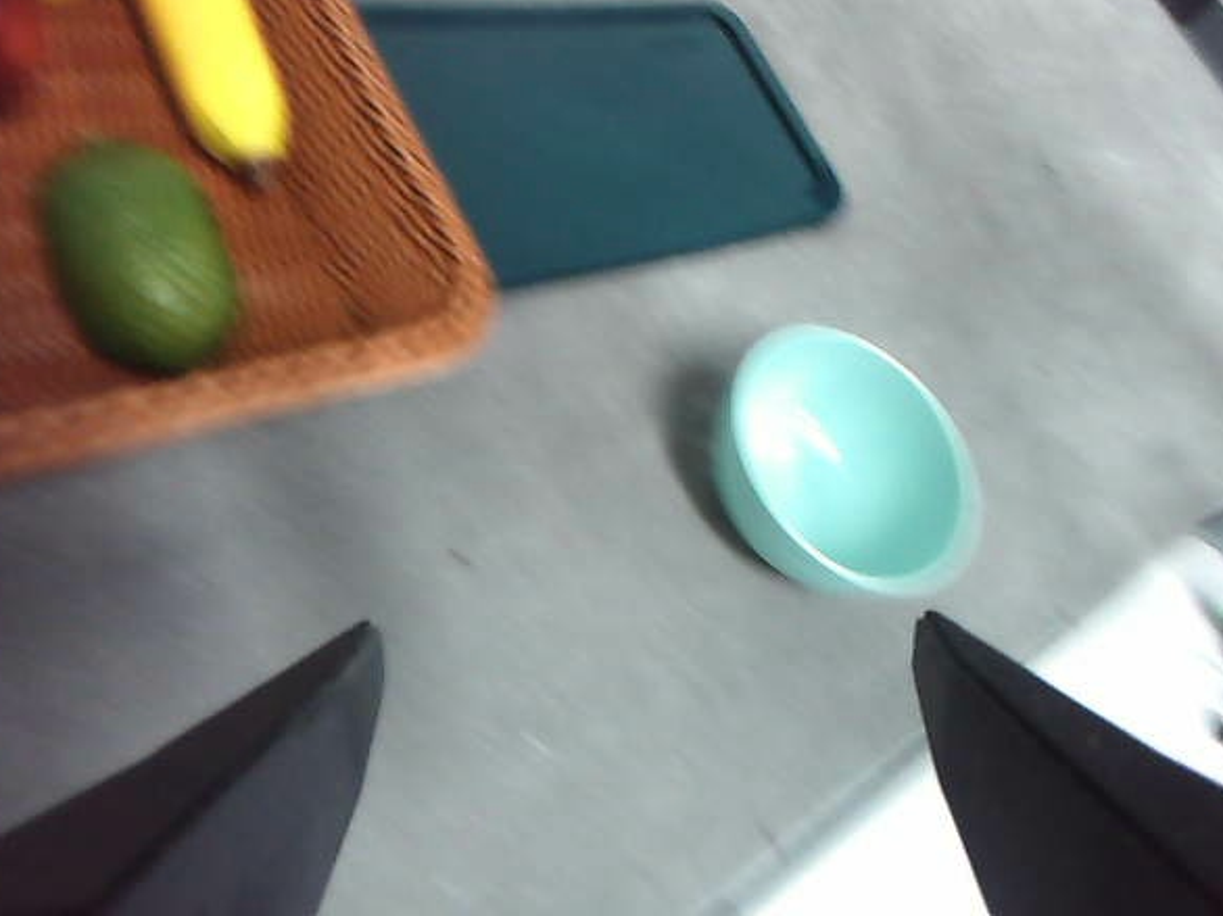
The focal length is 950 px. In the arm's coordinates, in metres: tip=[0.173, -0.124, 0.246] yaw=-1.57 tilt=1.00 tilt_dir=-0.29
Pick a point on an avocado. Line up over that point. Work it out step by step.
Avocado: pixel (142, 259)
Where the gripper would land: (362, 883)
Offset right in the image ≈ -0.104 m
Offset up in the image ≈ 0.161 m
Image right, in the arm's axes = (cos(yaw), sin(yaw)) = (cos(-1.57), sin(-1.57)) = (0.001, -1.000)
Image up, in the arm's axes = (-sin(yaw), cos(yaw)) = (1.000, 0.001)
Move = offset right × image right + offset up × image up = -0.104 × (0.001, -1.000) + 0.161 × (1.000, 0.001) = (0.161, 0.104) m
New position = tip + move = (0.173, -0.124) + (0.161, 0.104) = (0.334, -0.020) m
Distance to move = √(0.161² + 0.104²) = 0.192 m
Lined up before moving (within 0.02 m)? 0.192 ≥ 0.02, so no
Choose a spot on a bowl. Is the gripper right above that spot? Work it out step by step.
Bowl: pixel (848, 483)
Where the gripper would land: (362, 883)
Offset right in the image ≈ 0.199 m
Offset up in the image ≈ 0.180 m
Image right, in the arm's axes = (cos(yaw), sin(yaw)) = (cos(-1.57), sin(-1.57)) = (0.001, -1.000)
Image up, in the arm's axes = (-sin(yaw), cos(yaw)) = (1.000, 0.001)
Move = offset right × image right + offset up × image up = 0.199 × (0.001, -1.000) + 0.180 × (1.000, 0.001) = (0.180, -0.199) m
New position = tip + move = (0.173, -0.124) + (0.180, -0.199) = (0.353, -0.323) m
Distance to move = √(0.180² + (-0.199)²) = 0.268 m
Lined up (within 0.02 m)? 0.268 ≥ 0.02, so no
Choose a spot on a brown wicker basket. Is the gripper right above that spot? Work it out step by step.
Brown wicker basket: pixel (366, 278)
Where the gripper would land: (362, 883)
Offset right in the image ≈ -0.038 m
Offset up in the image ≈ 0.210 m
Image right, in the arm's axes = (cos(yaw), sin(yaw)) = (cos(-1.57), sin(-1.57)) = (0.001, -1.000)
Image up, in the arm's axes = (-sin(yaw), cos(yaw)) = (1.000, 0.001)
Move = offset right × image right + offset up × image up = -0.038 × (0.001, -1.000) + 0.210 × (1.000, 0.001) = (0.210, 0.038) m
New position = tip + move = (0.173, -0.124) + (0.210, 0.038) = (0.383, -0.086) m
Distance to move = √(0.210² + 0.038²) = 0.213 m
Lined up (within 0.02 m)? 0.213 ≥ 0.02, so no
